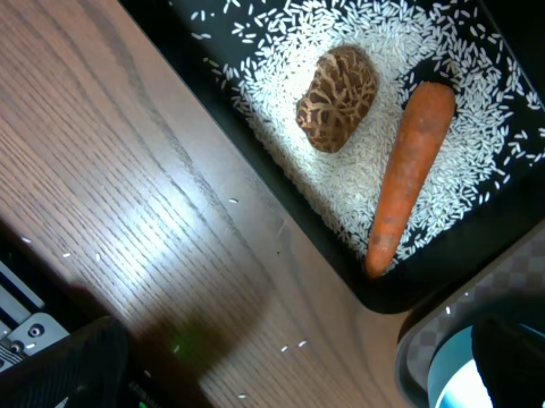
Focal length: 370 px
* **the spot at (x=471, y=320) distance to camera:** 26.8 cm
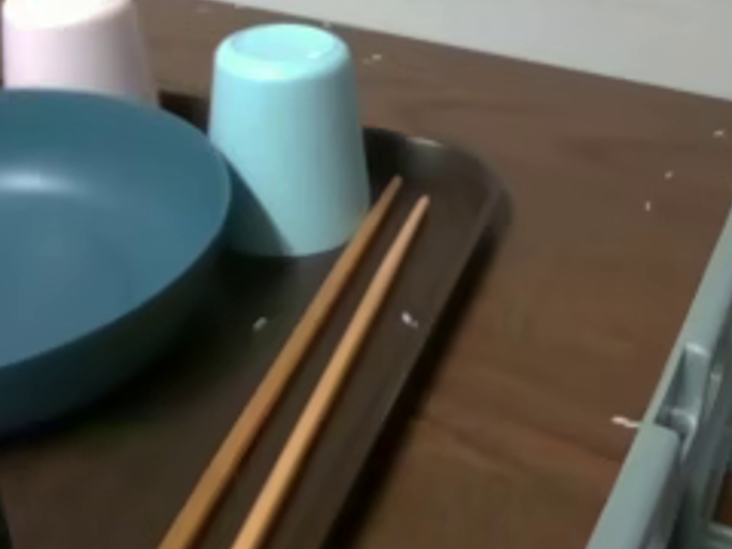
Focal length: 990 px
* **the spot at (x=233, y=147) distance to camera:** 42.3 cm
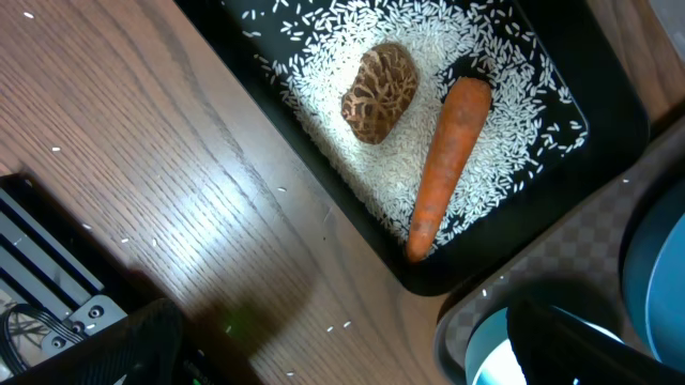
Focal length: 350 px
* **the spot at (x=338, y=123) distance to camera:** 24.4 cm
